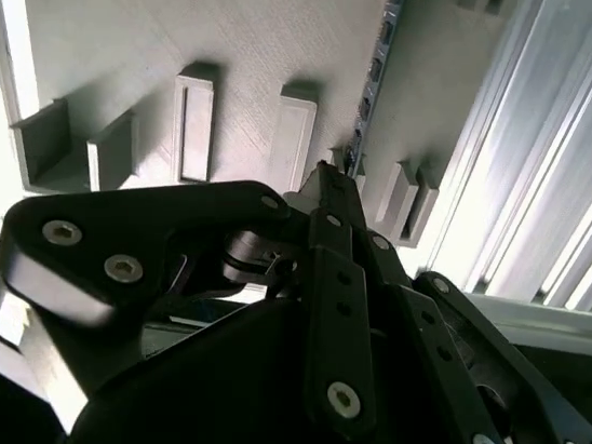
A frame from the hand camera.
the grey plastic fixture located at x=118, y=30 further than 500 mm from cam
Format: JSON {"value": false}
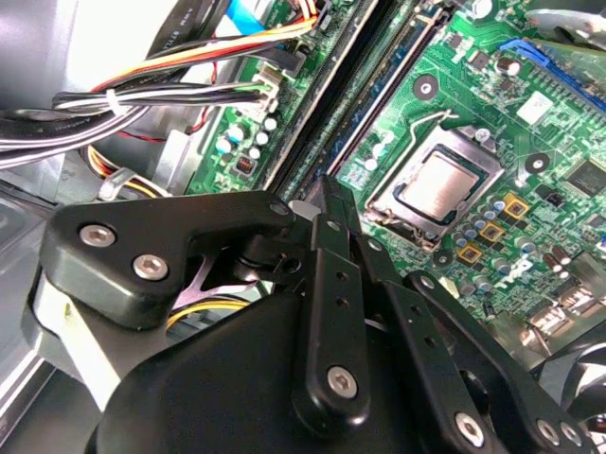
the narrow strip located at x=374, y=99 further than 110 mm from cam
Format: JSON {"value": true}
